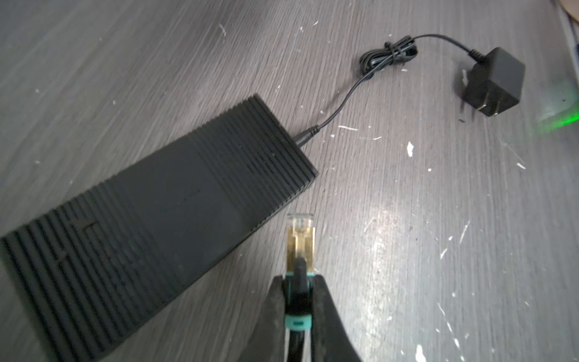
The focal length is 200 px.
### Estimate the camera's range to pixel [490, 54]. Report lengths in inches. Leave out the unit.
7.7

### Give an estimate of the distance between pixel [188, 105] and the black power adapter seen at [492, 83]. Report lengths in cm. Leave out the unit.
26.0

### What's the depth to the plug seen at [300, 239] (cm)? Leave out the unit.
8.5

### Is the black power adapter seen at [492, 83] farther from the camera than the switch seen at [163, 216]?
yes

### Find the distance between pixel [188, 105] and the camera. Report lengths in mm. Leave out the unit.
153

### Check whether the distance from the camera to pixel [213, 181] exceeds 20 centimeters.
no

